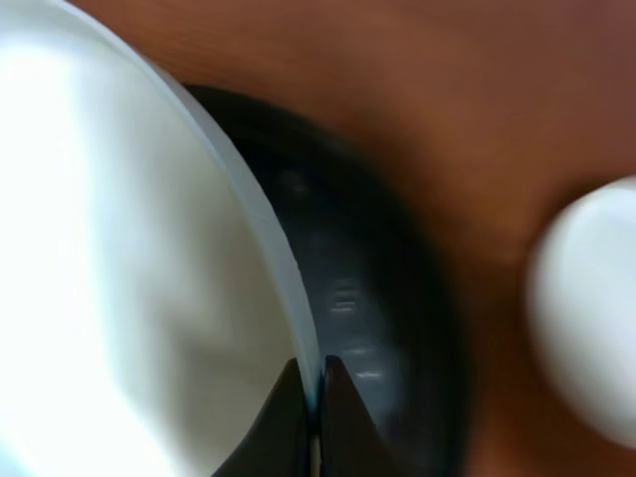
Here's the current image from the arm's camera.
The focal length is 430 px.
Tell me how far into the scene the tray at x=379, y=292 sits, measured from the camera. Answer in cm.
28.0 centimeters
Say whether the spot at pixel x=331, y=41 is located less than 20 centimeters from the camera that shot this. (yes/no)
no
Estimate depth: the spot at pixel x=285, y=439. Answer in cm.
6.1 centimeters
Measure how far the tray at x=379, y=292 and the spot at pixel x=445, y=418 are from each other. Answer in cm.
8.7 centimeters
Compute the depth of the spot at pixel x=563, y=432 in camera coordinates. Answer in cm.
28.7 centimeters
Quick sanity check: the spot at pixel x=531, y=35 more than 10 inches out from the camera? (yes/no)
yes
